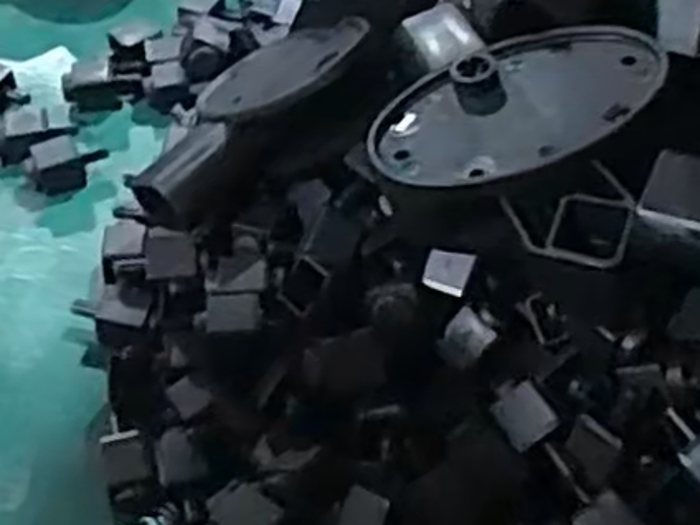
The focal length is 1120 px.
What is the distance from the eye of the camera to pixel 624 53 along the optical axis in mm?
382

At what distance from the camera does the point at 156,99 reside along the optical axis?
52.7 centimetres

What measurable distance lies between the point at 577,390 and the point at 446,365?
0.049m

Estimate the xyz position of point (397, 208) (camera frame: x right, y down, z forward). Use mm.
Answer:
(16, -18, 383)

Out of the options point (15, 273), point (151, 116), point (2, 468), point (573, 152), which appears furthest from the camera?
point (151, 116)

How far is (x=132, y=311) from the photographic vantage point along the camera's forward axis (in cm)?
43.1

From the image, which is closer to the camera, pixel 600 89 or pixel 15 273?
pixel 600 89

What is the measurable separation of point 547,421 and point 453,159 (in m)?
0.089

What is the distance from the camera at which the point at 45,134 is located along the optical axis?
0.504 m

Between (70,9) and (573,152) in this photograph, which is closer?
(573,152)

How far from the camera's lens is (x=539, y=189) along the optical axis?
355 millimetres

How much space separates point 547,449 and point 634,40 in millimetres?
140

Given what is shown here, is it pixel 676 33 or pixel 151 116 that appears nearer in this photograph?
pixel 676 33

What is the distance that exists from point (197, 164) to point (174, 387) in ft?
0.282

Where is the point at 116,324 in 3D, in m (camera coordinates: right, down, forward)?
(-0.091, 0.024, 0.429)

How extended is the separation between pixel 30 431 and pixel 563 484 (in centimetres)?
19.6

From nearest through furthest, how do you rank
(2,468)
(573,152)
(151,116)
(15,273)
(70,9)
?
(573,152) → (2,468) → (15,273) → (151,116) → (70,9)

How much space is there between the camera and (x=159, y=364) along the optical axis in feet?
1.358

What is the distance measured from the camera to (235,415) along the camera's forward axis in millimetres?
392

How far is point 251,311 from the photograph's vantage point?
409 millimetres

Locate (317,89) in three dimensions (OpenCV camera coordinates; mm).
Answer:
(-12, -64, 415)

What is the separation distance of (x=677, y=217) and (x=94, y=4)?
0.372 m

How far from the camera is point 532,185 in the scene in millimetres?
354
